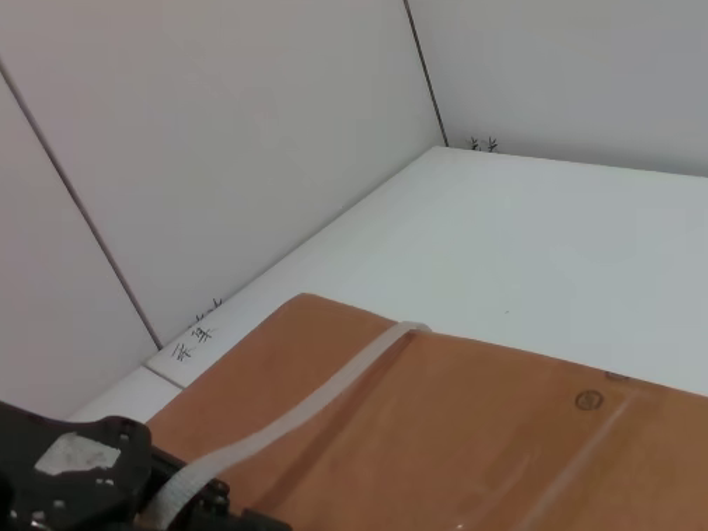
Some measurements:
Query: How far off is the spot at pixel (673, 414) from whoever took this picture?
Options: 107 mm | 234 mm | 509 mm | 49 mm
Result: 509 mm
Query: How far off is the spot at pixel (474, 149) from whoever took this picture?
Options: 614 mm | 1006 mm
Result: 1006 mm
Query: How far off is the spot at pixel (426, 21) from whoever took this picture?
Options: 945 mm | 1429 mm
Result: 945 mm
Query: How far off is the spot at pixel (377, 205) from whoever took this picture?
Options: 1853 mm | 962 mm
Result: 962 mm
